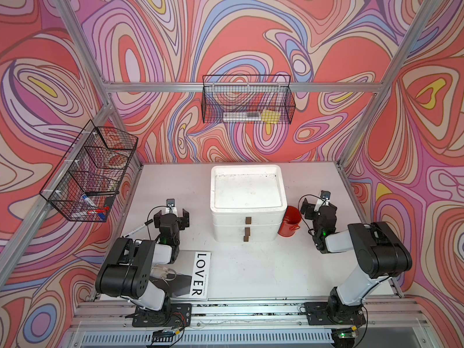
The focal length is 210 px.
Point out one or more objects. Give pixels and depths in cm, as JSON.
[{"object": "white three-drawer cabinet", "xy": [248, 203], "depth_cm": 76.9}, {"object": "clear box in basket", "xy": [244, 116], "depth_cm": 82.8}, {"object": "yellow sponge in basket", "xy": [269, 116], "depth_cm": 92.6}]
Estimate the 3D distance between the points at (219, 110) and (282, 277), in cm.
78.8
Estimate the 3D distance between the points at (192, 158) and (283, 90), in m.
0.617
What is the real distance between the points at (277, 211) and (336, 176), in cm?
63.4
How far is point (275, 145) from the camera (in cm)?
118.5
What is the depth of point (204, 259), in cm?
83.7
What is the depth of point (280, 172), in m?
0.823
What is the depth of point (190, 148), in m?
1.196
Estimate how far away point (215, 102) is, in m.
0.995
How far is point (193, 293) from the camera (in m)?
0.762
